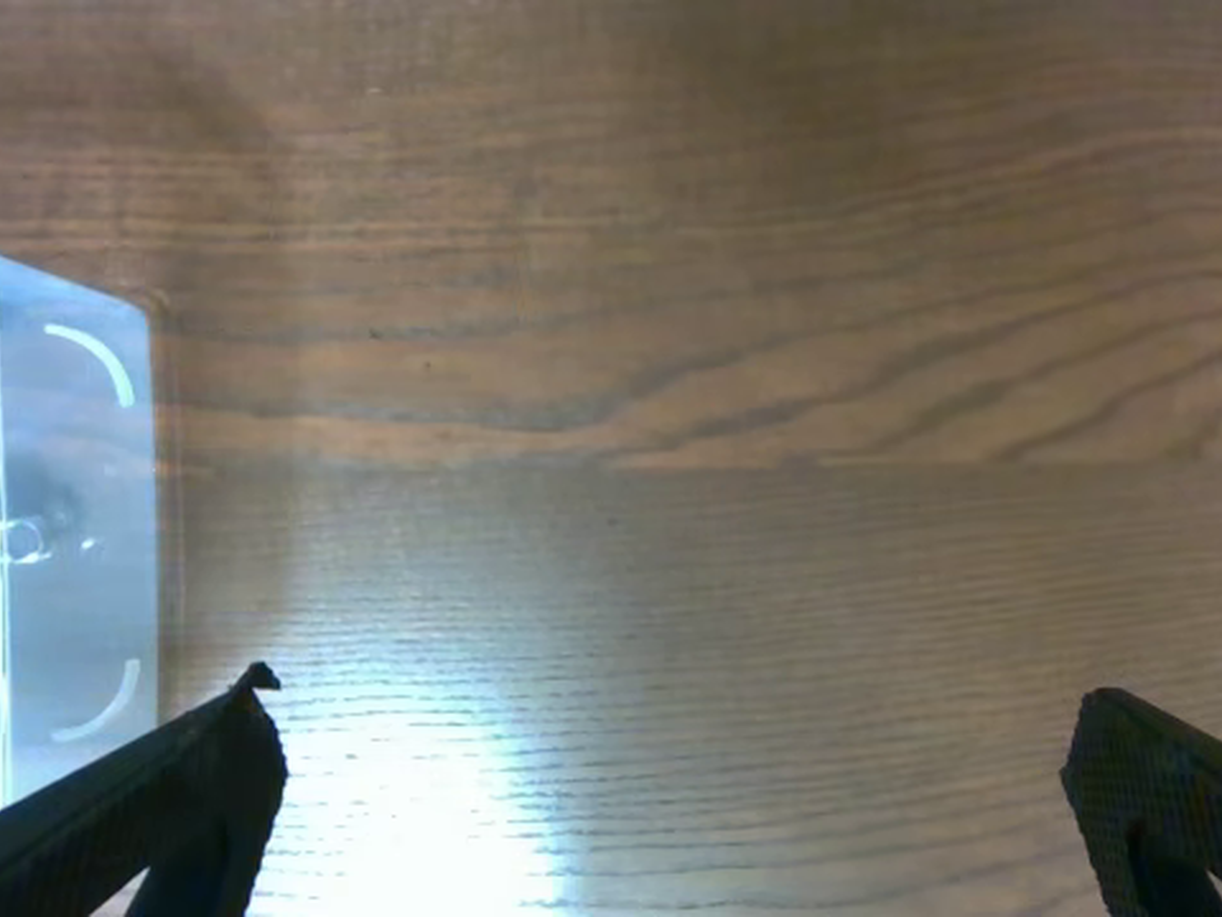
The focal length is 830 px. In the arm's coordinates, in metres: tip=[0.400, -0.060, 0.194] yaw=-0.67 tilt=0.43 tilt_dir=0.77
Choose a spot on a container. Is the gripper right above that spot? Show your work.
Container: pixel (26, 653)
Spot straight below the gripper: (635, 553)
Offset right in the picture: about -0.215 m
Offset up in the picture: about -0.036 m
Picture right, in the arm's axes = (cos(yaw), sin(yaw)) = (cos(-0.67), sin(-0.67)) = (0.784, -0.621)
Picture up, in the arm's axes = (-sin(yaw), cos(yaw)) = (0.621, 0.784)
Move = offset right * picture right + offset up * picture up = -0.215 * (0.784, -0.621) + (-0.036) * (0.621, 0.784) = (-0.191, 0.105) m
Target = tip + move = (0.400, -0.060) + (-0.191, 0.105) = (0.209, 0.045) m
Length of the move = sqrt((-0.191)^2 + 0.105^2) = 0.218 m
Lined up (within 0.02 m)? 0.218 >= 0.02, so no
